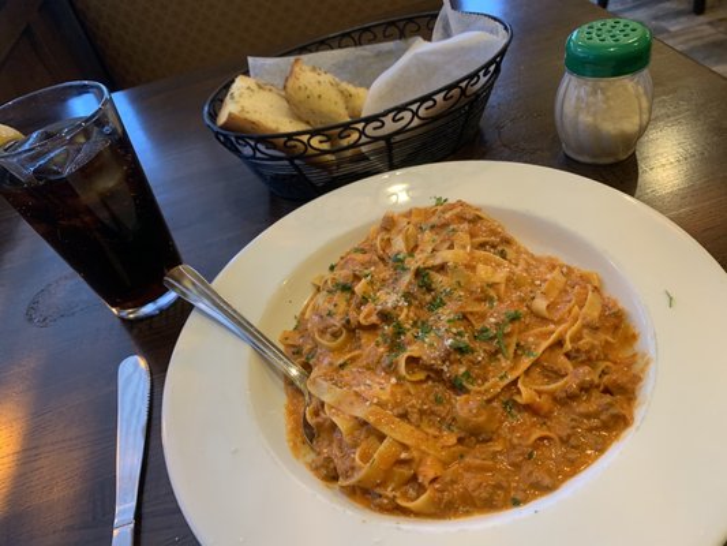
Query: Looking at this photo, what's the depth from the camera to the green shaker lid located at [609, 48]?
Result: 55.6 centimetres
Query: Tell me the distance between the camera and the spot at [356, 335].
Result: 55.0 centimetres
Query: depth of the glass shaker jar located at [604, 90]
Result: 58.7 centimetres
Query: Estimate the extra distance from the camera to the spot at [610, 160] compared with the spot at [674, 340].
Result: 15.1 centimetres
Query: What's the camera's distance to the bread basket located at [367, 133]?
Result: 62.8 centimetres
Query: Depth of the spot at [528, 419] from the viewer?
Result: 49.4 centimetres
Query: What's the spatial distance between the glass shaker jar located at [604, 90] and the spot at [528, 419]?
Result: 24.5 centimetres
